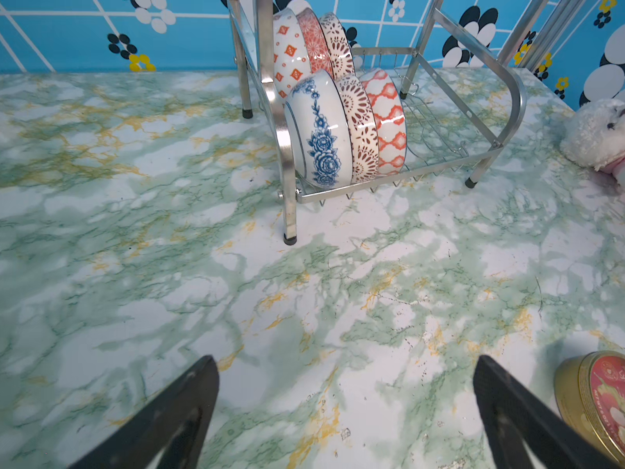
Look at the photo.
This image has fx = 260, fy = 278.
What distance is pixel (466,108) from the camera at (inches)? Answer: The camera is 15.0 in from pixel (466,108).
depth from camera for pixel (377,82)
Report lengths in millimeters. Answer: Somewhere near 254 mm.
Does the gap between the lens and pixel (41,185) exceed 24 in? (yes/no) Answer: no
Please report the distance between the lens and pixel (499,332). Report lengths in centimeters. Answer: I'd say 29.6 cm.
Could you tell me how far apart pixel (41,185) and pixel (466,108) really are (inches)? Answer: Estimated: 22.6 in.
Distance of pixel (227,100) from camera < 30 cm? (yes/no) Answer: no
